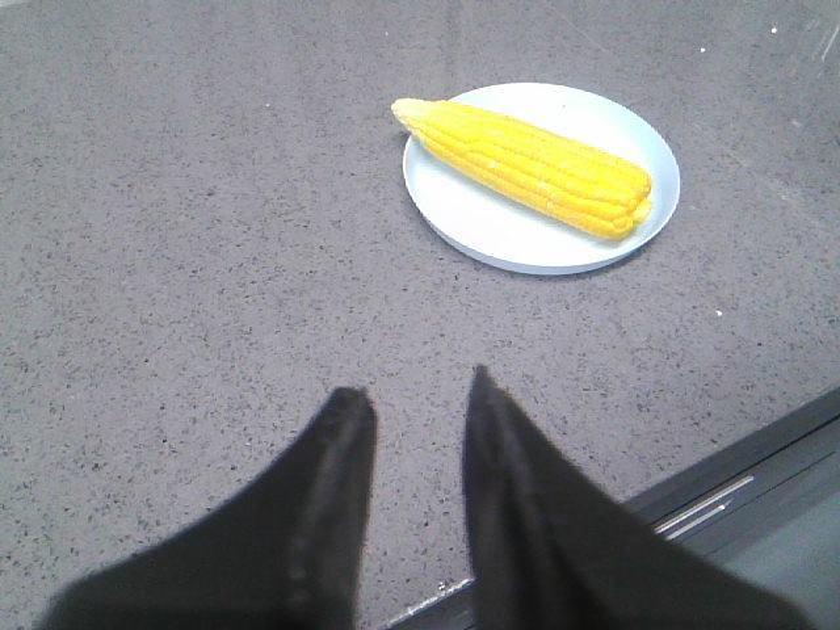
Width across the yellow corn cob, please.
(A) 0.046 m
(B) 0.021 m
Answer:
A
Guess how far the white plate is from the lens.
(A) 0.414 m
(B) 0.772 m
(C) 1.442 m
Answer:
A
